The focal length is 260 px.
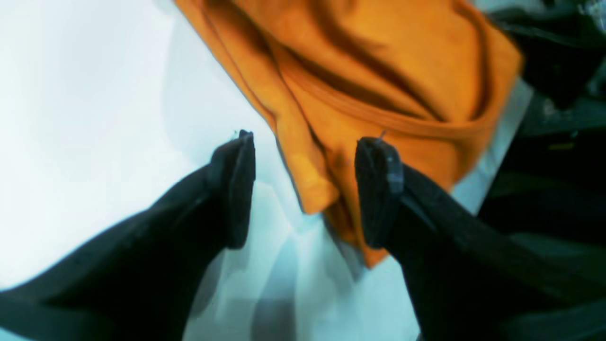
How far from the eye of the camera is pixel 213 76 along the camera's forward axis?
0.133 meters

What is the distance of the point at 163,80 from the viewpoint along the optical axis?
12.1 centimetres

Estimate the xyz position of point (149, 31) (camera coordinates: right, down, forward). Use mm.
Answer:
(-74, -66, 119)

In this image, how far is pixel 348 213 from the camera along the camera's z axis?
6.32 inches

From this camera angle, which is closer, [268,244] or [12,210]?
[12,210]

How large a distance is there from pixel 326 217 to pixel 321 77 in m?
0.084

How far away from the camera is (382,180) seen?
7.7 centimetres

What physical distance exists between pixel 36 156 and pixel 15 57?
3.8 cm

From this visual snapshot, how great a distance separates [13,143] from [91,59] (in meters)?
0.043

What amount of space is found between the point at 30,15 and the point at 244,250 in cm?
13.2

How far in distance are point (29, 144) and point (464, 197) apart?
11.65 inches

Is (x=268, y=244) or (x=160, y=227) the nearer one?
(x=160, y=227)

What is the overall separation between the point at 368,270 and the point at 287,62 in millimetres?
141

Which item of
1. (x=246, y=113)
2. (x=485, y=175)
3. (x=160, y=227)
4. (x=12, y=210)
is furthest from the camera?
(x=485, y=175)

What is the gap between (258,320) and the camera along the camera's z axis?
13.5 centimetres

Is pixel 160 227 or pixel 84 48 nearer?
pixel 160 227

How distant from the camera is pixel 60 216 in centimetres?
9.9

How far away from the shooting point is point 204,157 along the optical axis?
0.420 ft

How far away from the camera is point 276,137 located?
0.486ft

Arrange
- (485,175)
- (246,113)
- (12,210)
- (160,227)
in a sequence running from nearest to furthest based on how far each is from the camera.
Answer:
(160,227) < (12,210) < (246,113) < (485,175)

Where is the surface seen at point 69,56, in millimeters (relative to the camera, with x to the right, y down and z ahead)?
(-97, -48, 103)

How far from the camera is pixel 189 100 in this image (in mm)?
126

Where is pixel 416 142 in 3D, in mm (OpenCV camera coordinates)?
(75, -21, 179)
